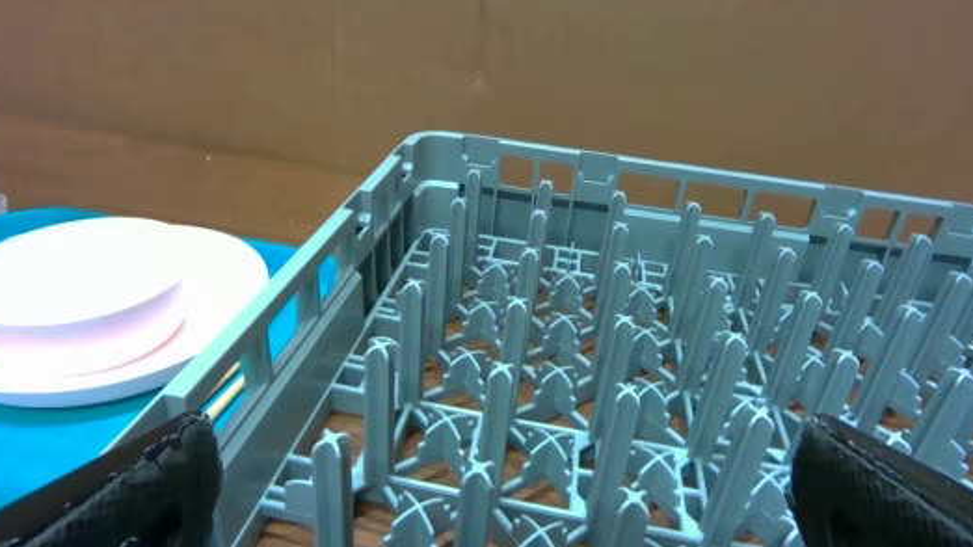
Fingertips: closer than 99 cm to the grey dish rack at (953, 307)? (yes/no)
yes

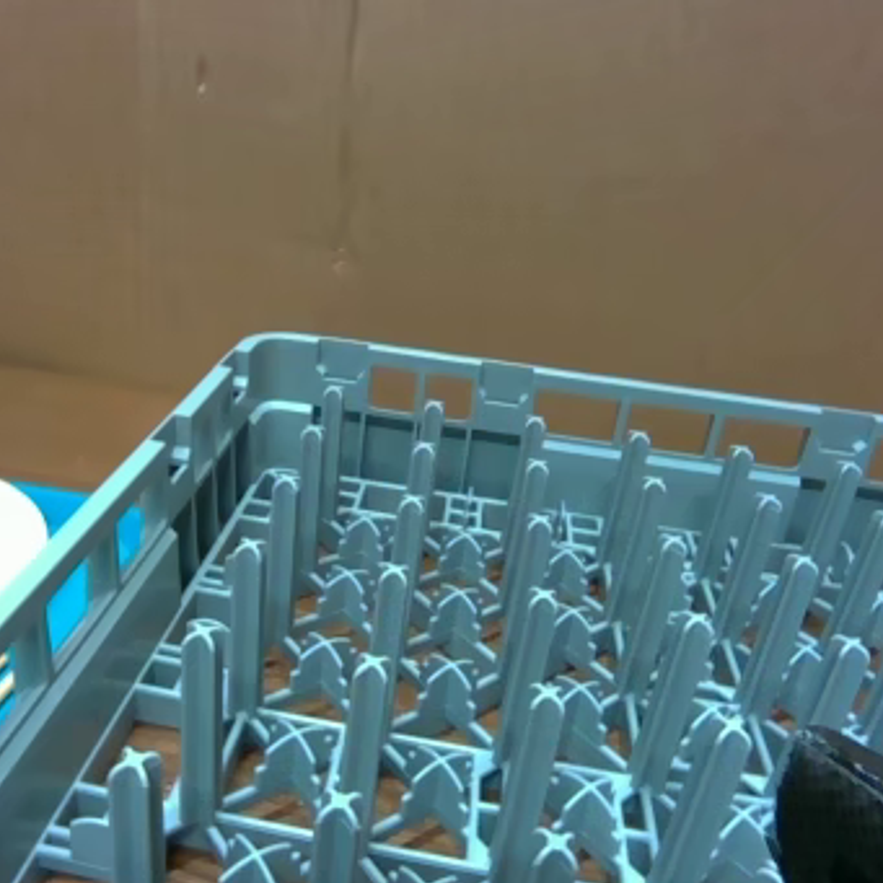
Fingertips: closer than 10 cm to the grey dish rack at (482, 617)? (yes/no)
no

